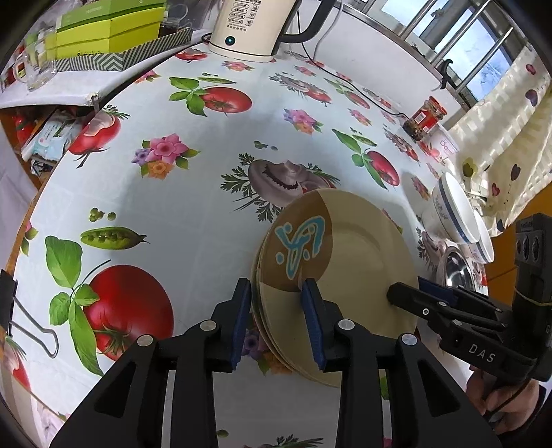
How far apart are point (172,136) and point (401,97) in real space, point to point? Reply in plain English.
71.9 centimeters
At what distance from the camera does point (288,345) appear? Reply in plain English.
Maybe 10.8 centimeters.
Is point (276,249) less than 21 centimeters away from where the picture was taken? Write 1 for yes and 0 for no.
1
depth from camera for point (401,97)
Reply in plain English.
51.2 centimeters from the camera.
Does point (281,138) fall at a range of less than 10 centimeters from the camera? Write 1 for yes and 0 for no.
0
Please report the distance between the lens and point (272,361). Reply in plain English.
About 12.5 centimeters from the camera.
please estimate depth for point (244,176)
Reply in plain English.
I'd say 18.2 centimeters.
